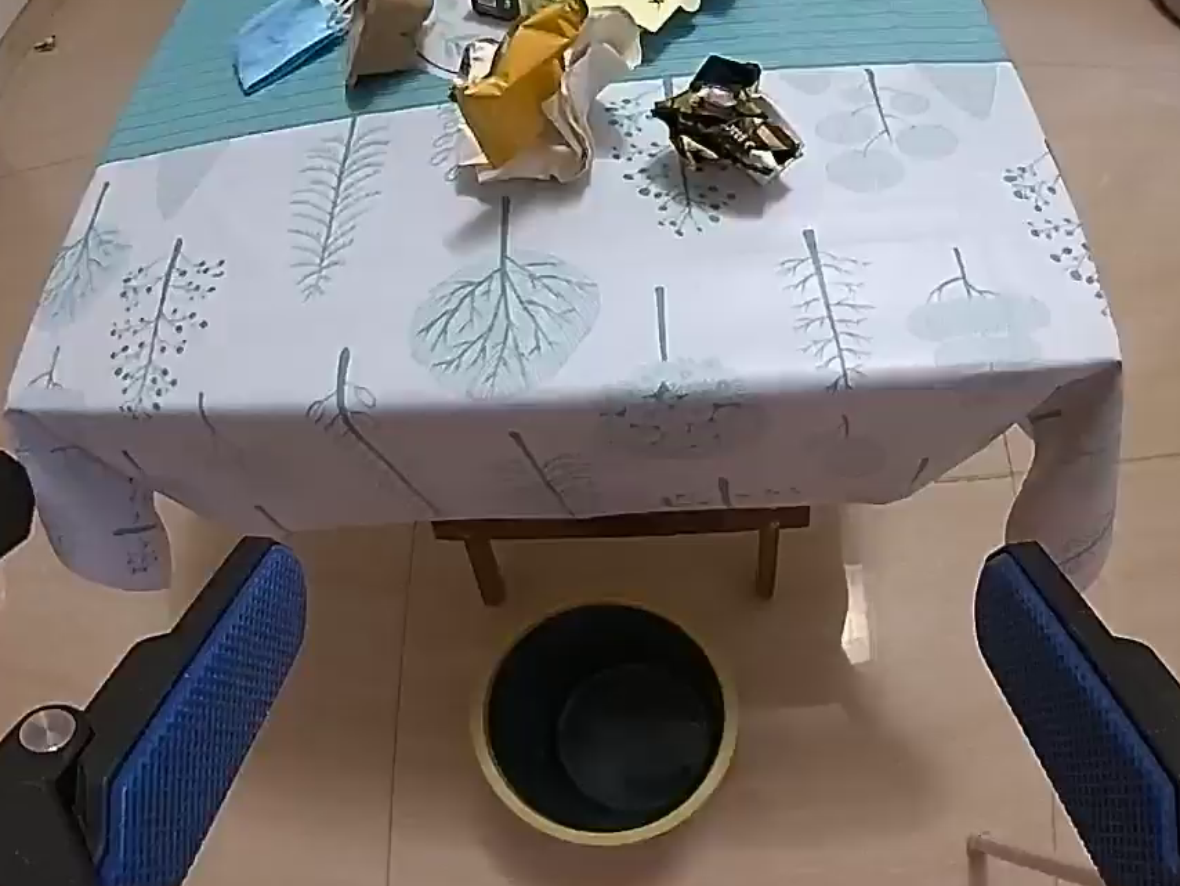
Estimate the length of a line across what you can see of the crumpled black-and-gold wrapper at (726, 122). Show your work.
Actual size ≈ 6.8 cm
Endpoints: (695, 75), (764, 180)
Size in the image = √((764 − 695)² + (180 − 75)²) = 126 px
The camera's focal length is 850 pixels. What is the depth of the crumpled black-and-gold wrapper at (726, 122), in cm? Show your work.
Distance = focal length × actual size ÷ size in the image = 850 × 6.8 ÷ 126 = 45.9 cm
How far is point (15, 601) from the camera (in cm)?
103.4
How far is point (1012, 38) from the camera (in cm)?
149.2
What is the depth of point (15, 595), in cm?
103.9
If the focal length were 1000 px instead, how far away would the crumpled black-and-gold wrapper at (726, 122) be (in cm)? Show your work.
Distance = focal length × actual size ÷ size in the image = 1000 × 6.8 ÷ 126 = 54.0 cm
